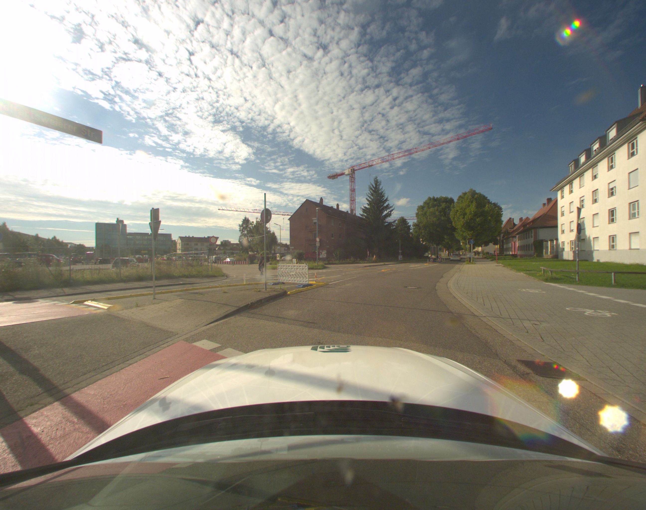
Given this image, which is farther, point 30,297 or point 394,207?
point 394,207

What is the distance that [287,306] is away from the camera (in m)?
7.17

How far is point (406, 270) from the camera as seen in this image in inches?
886

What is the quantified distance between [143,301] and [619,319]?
13.2 meters

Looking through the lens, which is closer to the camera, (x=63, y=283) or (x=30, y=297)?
(x=30, y=297)

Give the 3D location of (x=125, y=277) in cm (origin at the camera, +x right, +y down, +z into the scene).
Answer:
(-1177, 136, 1406)

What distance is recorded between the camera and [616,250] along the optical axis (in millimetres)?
23965

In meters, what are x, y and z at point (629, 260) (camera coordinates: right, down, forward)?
(27.52, 0.60, 22.06)

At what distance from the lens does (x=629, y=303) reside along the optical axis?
7.11 meters

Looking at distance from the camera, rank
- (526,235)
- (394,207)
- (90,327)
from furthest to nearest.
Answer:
(526,235)
(394,207)
(90,327)

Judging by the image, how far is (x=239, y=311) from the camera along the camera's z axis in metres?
6.52

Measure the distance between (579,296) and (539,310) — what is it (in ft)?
12.2

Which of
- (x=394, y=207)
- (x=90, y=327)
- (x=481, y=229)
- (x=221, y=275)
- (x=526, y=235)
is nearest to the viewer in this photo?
(x=90, y=327)

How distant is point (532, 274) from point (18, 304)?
25.1 meters

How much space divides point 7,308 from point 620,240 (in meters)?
41.5

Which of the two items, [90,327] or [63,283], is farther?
[63,283]

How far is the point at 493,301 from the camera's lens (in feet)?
25.3

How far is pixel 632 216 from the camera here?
860 inches

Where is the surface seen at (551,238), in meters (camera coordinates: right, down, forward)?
(48.86, -3.30, 52.81)

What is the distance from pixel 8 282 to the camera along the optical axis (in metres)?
11.2

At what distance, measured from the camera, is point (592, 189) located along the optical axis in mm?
28610

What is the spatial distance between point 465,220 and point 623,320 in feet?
109

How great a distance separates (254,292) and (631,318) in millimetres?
10098
